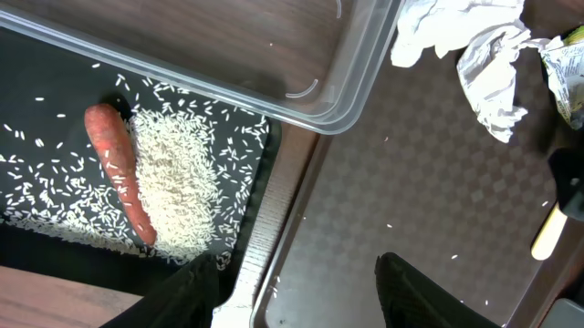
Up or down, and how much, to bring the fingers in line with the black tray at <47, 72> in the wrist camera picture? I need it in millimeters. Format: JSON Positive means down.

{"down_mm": -34}

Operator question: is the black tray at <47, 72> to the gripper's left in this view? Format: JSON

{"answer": true}

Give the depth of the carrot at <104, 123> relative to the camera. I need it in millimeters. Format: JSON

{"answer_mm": 231}

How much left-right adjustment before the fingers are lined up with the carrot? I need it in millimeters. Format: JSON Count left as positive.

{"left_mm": 149}

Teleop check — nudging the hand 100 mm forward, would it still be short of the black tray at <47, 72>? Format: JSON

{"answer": true}

